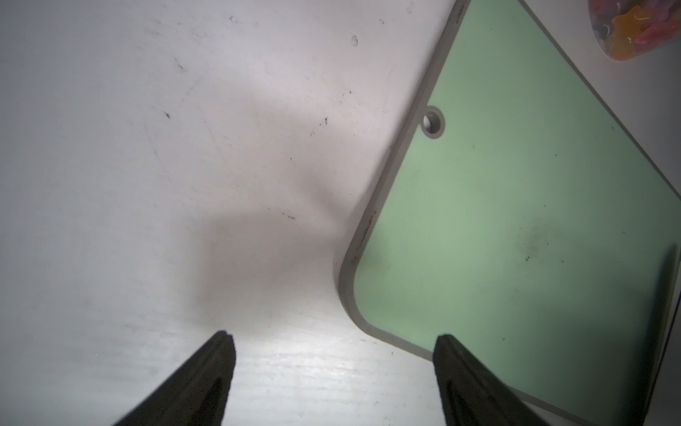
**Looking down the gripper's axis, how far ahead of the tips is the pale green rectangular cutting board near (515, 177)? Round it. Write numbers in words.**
ten centimetres

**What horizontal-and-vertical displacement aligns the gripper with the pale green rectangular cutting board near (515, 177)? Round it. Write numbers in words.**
right thirteen centimetres / up three centimetres

